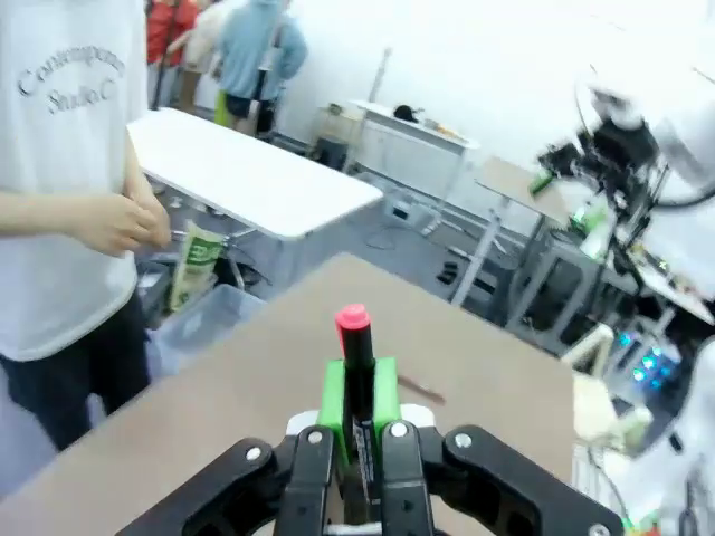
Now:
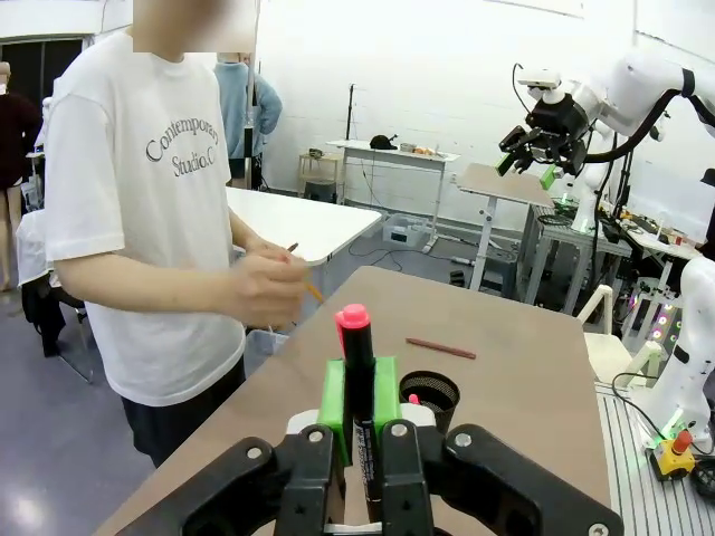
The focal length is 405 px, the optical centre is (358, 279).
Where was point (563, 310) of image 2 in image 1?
[552, 332]
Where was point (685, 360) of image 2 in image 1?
[679, 449]
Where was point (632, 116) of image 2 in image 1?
[708, 166]
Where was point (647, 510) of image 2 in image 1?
out of view
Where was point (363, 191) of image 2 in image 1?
[375, 158]
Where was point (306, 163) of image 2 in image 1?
[324, 117]
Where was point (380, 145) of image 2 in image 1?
[402, 116]
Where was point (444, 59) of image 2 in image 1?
[488, 44]
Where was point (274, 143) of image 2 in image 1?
[295, 90]
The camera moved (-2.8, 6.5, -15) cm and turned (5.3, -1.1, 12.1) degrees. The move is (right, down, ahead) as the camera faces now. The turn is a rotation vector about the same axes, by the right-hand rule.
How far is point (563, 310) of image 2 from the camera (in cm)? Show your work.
In image 1: (552, 332)
Lens distortion: too large to triangulate
Depth by eye ≈ 235.1 cm
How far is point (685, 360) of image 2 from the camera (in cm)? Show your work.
In image 1: (679, 449)
Lens distortion: too large to triangulate
Depth by eye ≈ 65.4 cm
